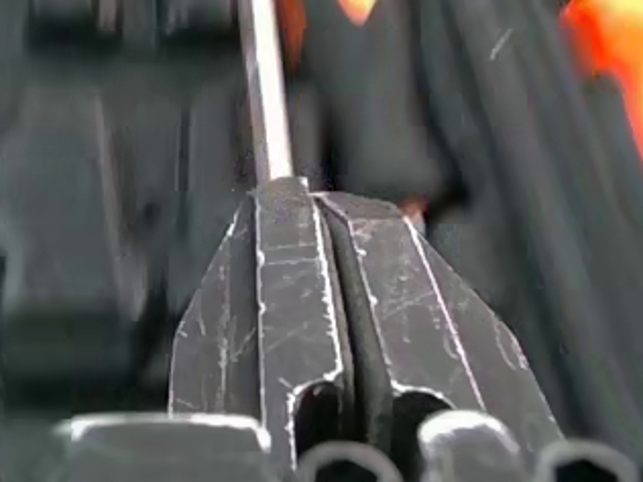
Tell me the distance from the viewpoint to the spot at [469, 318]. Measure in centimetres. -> The camera's distance to the spot at [469, 318] comes out to 7.1 centimeters.
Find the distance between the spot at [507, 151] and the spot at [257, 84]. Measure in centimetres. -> The vector from the spot at [507, 151] to the spot at [257, 84] has a length of 4.6 centimeters.
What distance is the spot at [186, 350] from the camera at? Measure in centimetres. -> The estimated depth of the spot at [186, 350] from the camera is 6.8 centimeters.
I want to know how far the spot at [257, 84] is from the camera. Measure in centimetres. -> The image puts the spot at [257, 84] at a depth of 14.7 centimeters.
